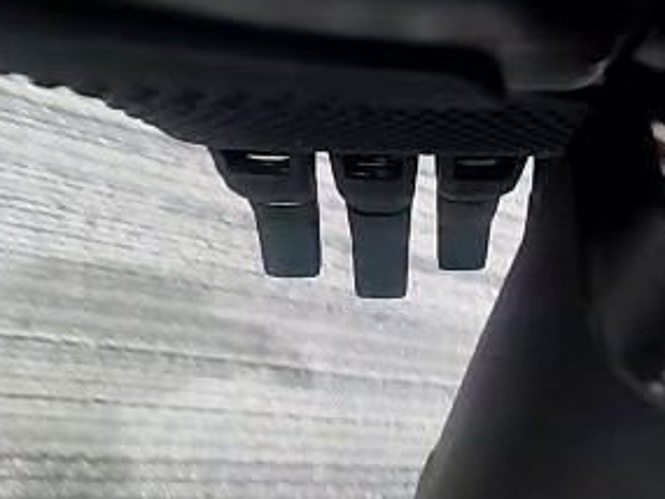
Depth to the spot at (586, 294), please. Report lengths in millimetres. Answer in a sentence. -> Seen from the camera, the spot at (586, 294) lies at a depth of 55mm.
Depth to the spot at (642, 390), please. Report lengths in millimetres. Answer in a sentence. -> Seen from the camera, the spot at (642, 390) lies at a depth of 52mm.
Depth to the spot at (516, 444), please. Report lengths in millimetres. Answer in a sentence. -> Seen from the camera, the spot at (516, 444) lies at a depth of 62mm.
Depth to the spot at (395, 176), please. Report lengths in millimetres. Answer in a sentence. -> Seen from the camera, the spot at (395, 176) lies at a depth of 125mm.
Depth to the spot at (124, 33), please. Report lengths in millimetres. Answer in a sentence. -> Seen from the camera, the spot at (124, 33) lies at a depth of 59mm.
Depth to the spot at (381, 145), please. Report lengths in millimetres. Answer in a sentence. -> Seen from the camera, the spot at (381, 145) lies at a depth of 86mm.
